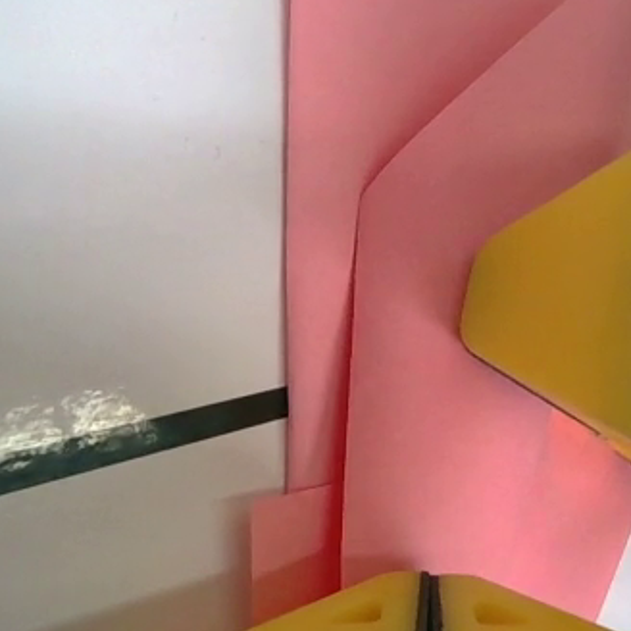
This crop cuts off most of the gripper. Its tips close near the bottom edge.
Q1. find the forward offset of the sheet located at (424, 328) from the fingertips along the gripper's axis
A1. That'd be 0.035 m.

